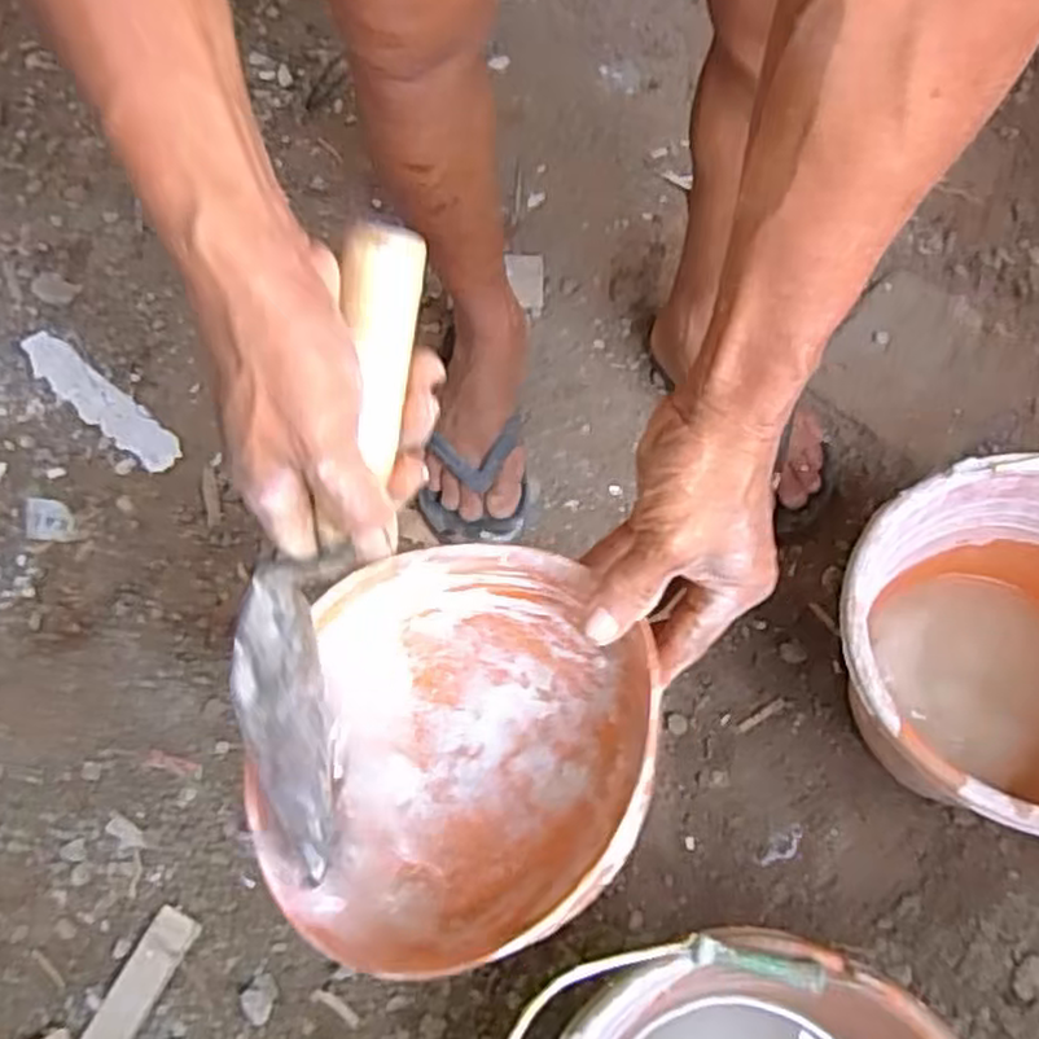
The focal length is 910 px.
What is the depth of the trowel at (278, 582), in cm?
40.9
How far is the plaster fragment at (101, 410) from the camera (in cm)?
97.3
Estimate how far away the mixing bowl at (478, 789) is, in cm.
45.3
